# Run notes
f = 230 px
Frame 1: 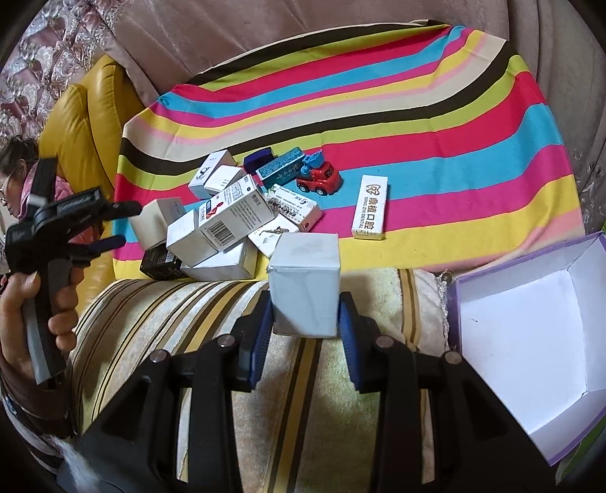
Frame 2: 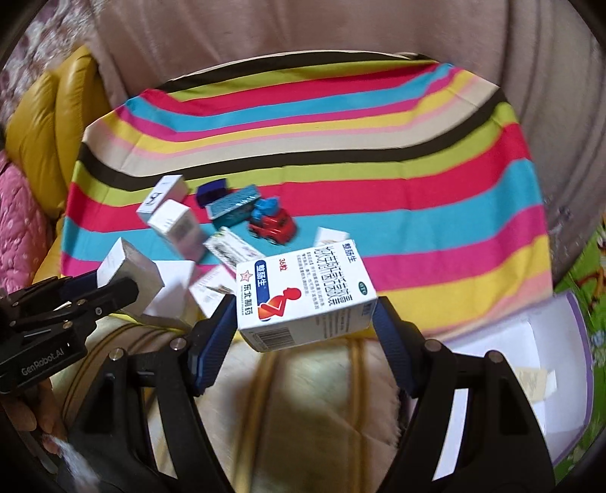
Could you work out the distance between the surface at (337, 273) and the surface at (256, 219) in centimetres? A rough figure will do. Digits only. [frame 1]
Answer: 14
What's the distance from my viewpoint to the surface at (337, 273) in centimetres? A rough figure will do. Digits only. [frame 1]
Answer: 10
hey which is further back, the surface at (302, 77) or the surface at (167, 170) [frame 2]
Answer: surface at (302, 77)
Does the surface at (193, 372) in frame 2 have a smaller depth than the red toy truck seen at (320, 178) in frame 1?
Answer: yep
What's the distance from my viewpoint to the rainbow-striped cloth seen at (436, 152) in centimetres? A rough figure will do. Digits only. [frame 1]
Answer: 27
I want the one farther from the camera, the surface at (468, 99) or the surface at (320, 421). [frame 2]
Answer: surface at (468, 99)
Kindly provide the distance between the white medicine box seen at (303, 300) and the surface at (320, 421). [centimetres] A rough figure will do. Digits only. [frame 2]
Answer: 8
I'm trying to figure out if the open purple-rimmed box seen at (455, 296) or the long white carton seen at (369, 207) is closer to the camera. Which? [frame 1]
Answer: open purple-rimmed box
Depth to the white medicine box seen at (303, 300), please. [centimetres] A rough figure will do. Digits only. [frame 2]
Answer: 10
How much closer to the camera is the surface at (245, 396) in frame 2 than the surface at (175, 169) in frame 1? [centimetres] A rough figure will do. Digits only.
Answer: 34
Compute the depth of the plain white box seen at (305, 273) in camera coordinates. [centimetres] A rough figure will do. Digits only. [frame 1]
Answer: 11
